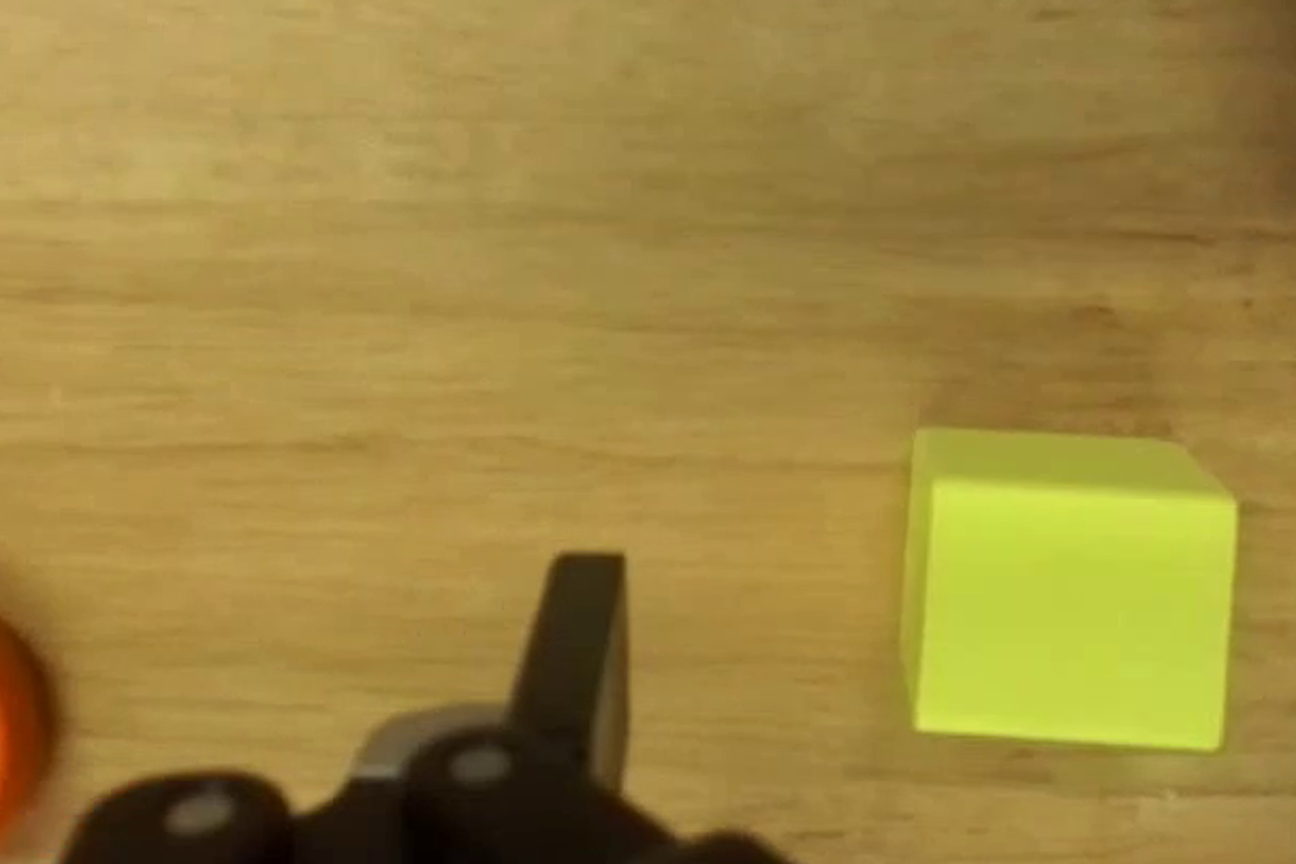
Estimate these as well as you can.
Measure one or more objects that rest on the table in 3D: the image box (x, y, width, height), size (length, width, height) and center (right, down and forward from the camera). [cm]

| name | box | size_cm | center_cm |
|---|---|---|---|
| yellow cube | [903, 429, 335, 322] | [3.5, 3.3, 3.3] | [4.7, 1.7, 18.3] |

